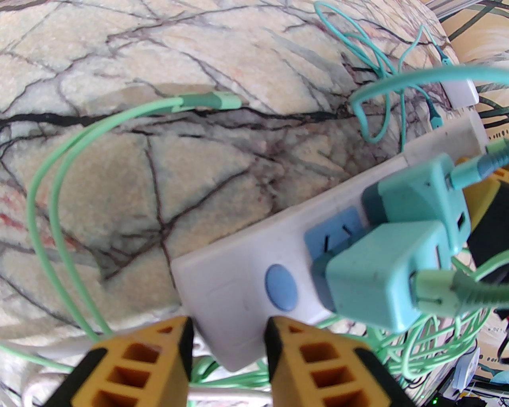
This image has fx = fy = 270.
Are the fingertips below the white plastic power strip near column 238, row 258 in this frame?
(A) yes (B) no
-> (A)
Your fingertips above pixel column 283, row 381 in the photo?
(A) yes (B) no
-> (A)
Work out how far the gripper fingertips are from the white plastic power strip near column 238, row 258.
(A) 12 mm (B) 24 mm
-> (B)
